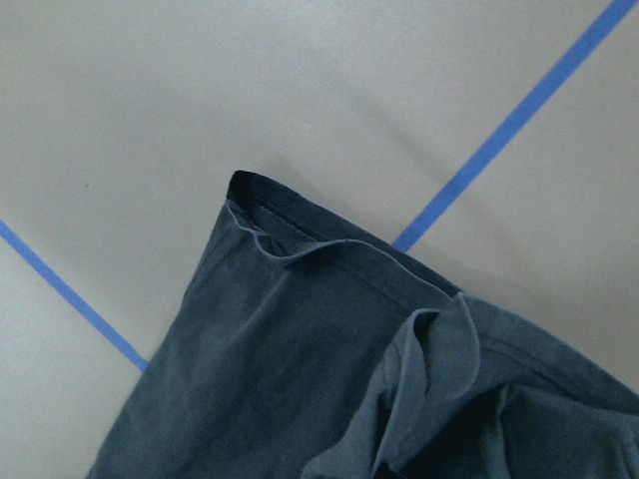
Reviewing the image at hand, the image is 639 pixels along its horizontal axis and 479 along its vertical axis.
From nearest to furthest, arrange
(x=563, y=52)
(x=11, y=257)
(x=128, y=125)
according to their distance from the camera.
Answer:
(x=563, y=52) < (x=128, y=125) < (x=11, y=257)

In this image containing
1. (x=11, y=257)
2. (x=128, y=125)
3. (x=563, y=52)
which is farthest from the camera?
(x=11, y=257)

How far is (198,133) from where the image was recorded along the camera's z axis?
29.7 cm

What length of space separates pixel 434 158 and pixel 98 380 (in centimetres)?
28.5

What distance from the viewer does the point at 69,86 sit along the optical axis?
0.313m

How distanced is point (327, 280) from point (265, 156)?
87 mm

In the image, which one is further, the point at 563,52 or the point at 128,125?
the point at 128,125

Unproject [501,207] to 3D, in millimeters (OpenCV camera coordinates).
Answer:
(102, -17, 260)

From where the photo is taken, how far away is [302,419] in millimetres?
296

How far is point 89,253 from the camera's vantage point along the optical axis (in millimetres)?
326

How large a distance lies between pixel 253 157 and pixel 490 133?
5.57 inches

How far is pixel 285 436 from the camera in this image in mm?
301

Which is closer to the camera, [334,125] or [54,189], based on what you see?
[334,125]

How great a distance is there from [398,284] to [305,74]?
0.137 m

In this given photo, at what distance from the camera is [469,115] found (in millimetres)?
258

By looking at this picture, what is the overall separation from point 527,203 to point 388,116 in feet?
0.302

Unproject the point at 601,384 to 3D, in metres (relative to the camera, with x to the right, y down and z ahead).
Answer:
(0.142, 0.074, 0.232)

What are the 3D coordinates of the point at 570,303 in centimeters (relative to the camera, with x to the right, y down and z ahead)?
(14.0, 3.7, 25.8)

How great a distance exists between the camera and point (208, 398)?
306 mm

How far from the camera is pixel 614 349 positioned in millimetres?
256

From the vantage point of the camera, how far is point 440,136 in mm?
263

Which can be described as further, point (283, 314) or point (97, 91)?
point (97, 91)

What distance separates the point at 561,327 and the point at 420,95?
0.154m
